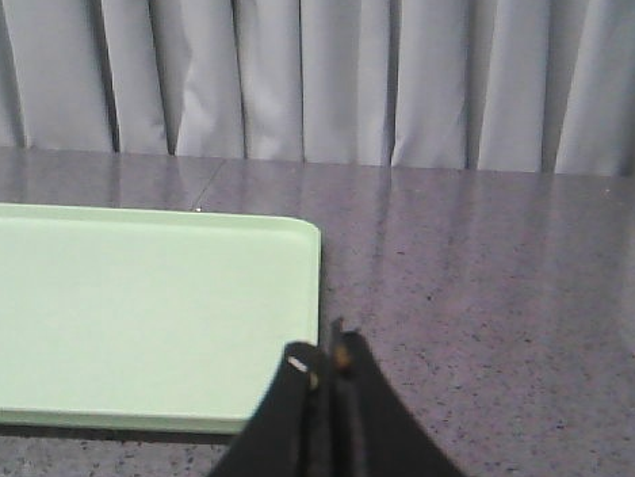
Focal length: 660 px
What is the direct line distance between pixel column 331, row 102 and pixel column 425, row 61 in metres?
Answer: 0.111
Estimate the camera's range to pixel column 306, row 240. (Unit: metres)
Answer: 0.504
What is the distance between the camera and pixel column 136, row 304 in metres?
Answer: 0.398
What's the range from the camera to pixel column 425, row 61 in metres?
Answer: 0.701
